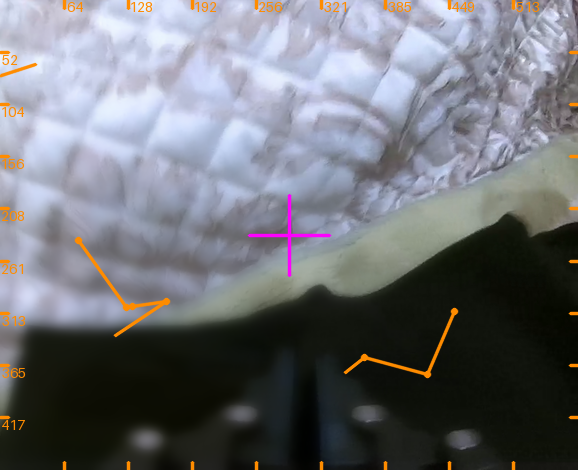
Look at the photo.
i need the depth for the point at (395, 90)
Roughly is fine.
Somewhere near 6in.

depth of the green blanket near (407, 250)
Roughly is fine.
The green blanket near (407, 250) sits about 6in away.

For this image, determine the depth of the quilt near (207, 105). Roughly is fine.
Depth: 6in.

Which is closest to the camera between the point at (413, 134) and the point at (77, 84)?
The point at (77, 84) is closer.

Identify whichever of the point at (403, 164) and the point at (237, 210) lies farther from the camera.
Farther: the point at (403, 164)

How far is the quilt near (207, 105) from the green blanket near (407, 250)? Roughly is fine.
About 5in apart.

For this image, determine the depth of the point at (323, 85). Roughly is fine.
Somewhere near 6in.

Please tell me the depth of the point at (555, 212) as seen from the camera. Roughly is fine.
Around 6in.

